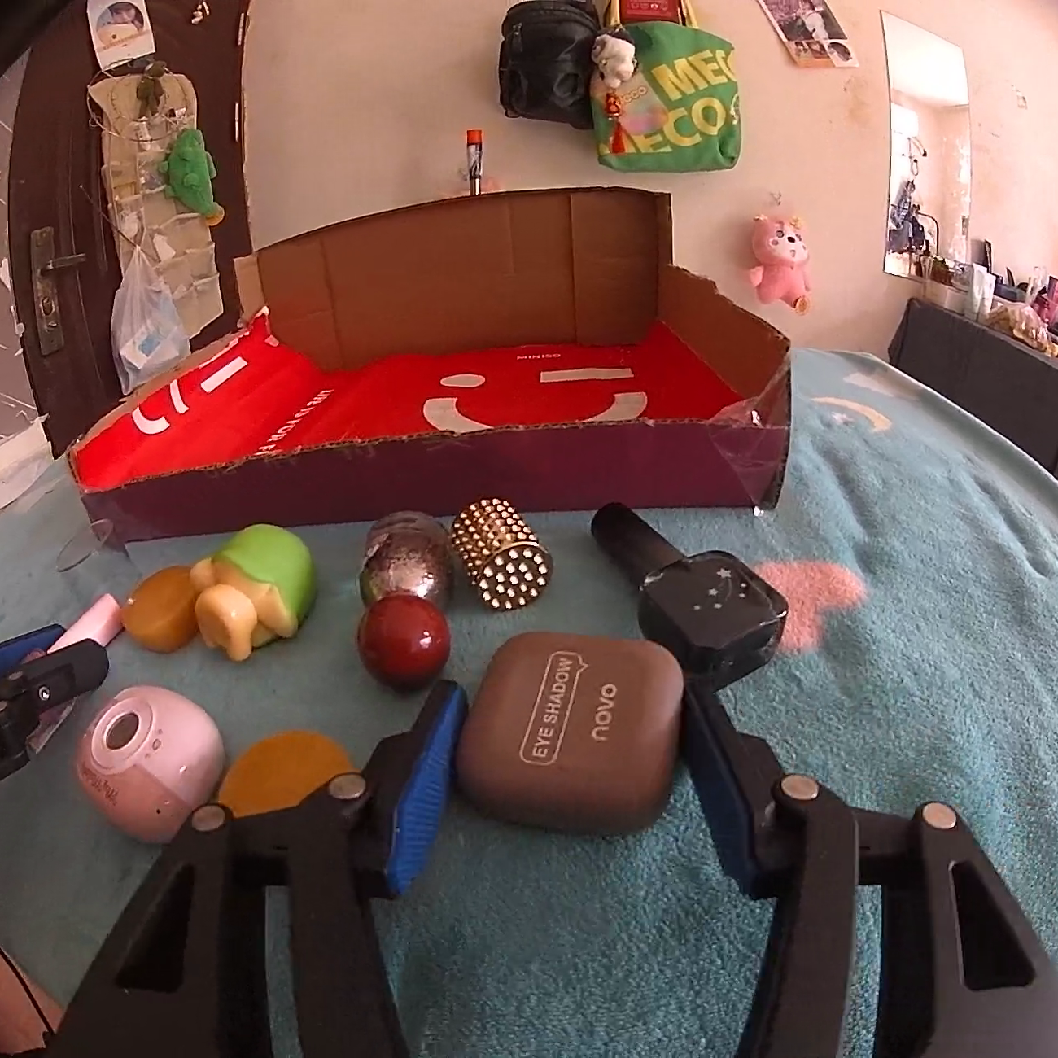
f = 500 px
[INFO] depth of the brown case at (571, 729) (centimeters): 10.2
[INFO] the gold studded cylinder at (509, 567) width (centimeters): 2.3
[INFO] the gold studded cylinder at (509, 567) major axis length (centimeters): 3.7
